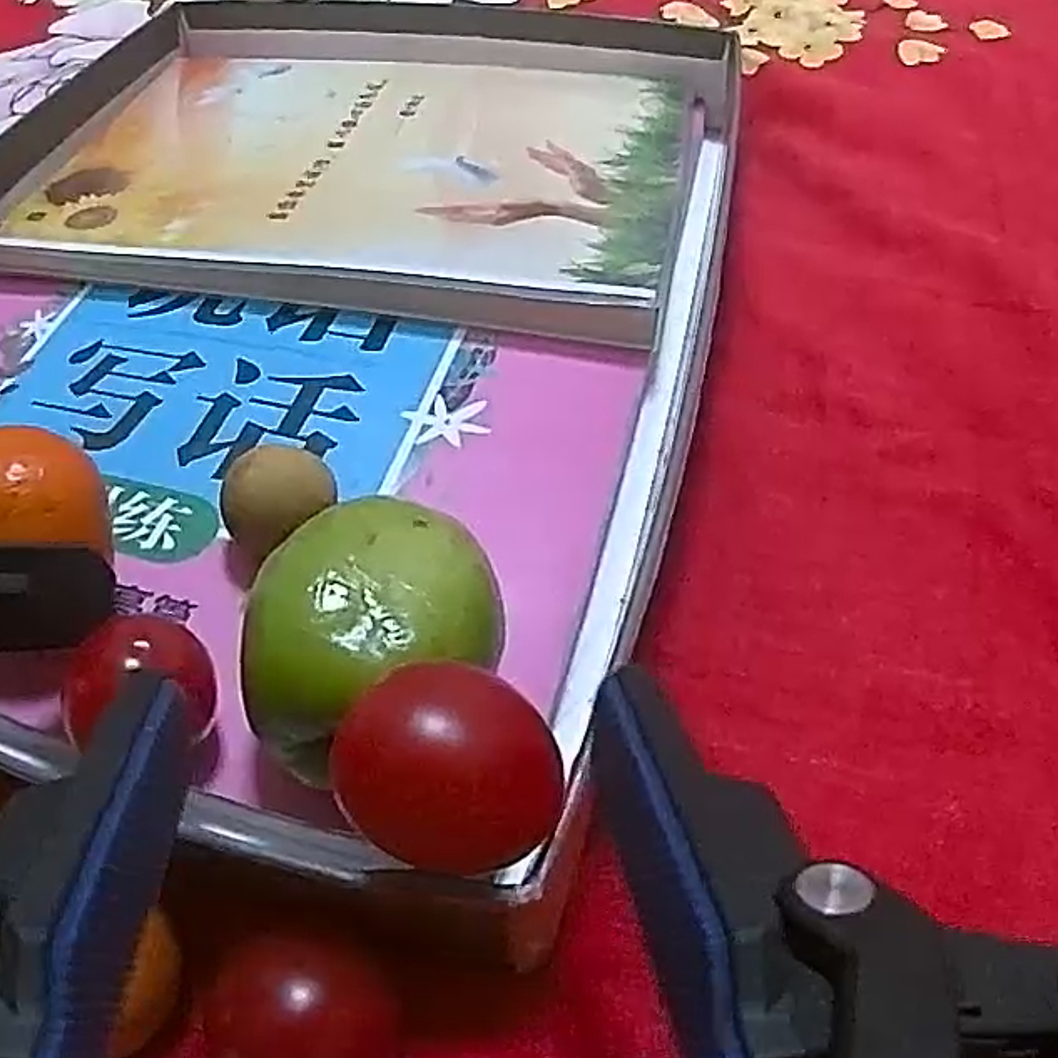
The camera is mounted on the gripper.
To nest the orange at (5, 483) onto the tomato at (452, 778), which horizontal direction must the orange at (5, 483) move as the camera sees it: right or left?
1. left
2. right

2

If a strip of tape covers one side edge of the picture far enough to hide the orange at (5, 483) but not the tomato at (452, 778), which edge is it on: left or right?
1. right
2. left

2

